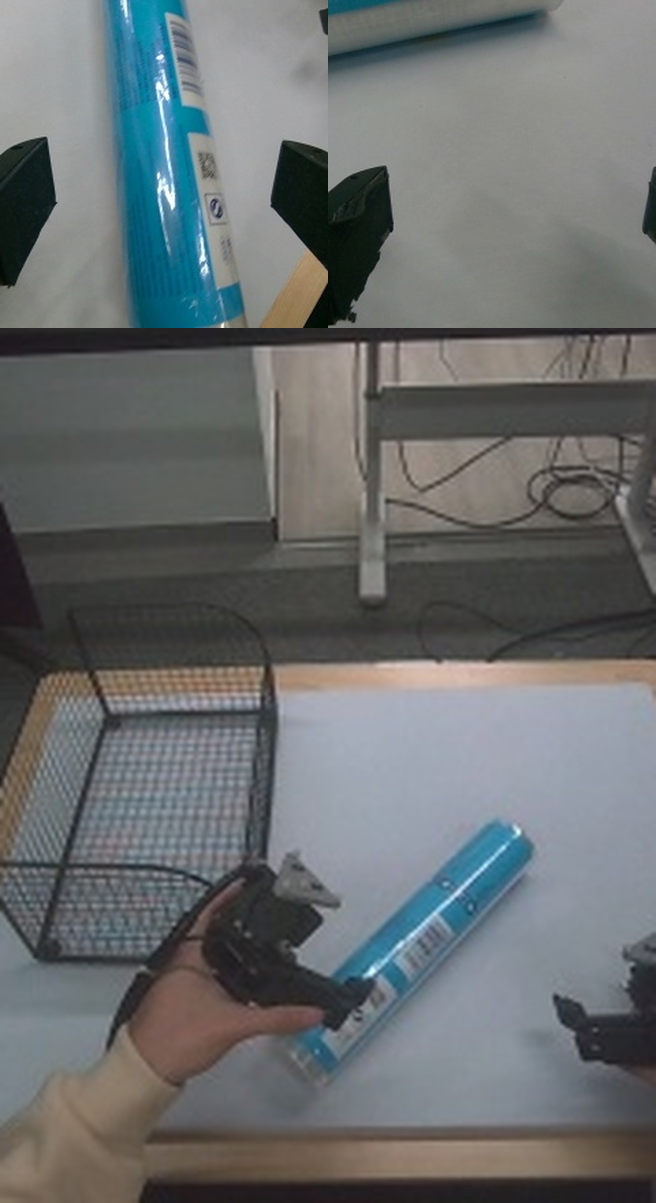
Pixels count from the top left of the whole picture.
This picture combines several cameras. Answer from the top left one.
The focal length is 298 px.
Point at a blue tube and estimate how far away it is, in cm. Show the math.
Pixel: (165, 157)
Endpoints: (122, 172), (215, 158)
Apparent size = √((215 − 122)² + (172 − 158)²) = 94 px
Physical size ≈ 4.9 cm
Distance = focal length × physical size / apparent size = 298 × 4.9 / 94 = 15.5 cm
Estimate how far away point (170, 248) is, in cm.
13.7
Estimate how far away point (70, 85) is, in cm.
21.7
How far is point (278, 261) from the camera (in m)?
0.192
